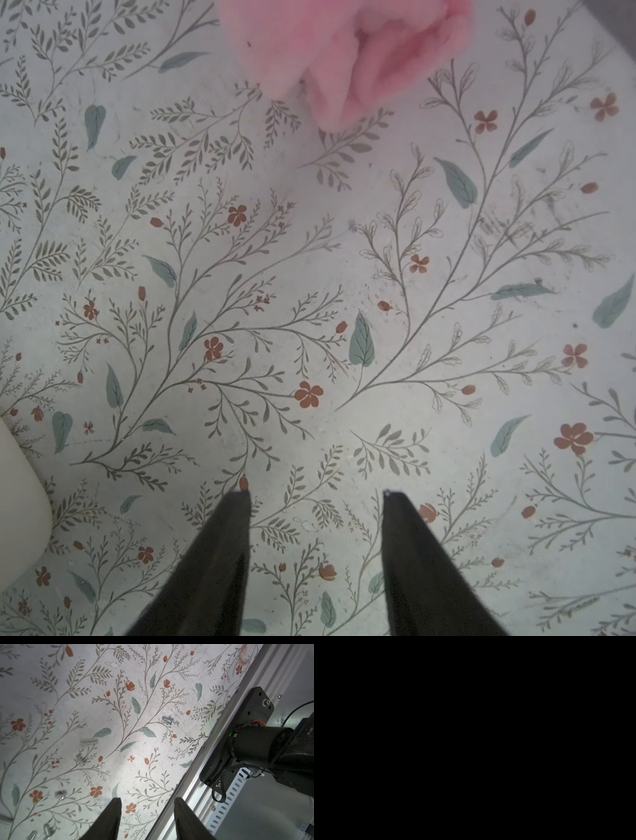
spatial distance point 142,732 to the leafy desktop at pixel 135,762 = 4 cm
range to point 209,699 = 18 cm
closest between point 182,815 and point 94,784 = point 182,815
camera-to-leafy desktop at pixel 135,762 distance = 17 cm
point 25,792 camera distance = 14 cm
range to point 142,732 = 16 cm
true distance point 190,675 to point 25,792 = 27 cm
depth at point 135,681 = 15 cm
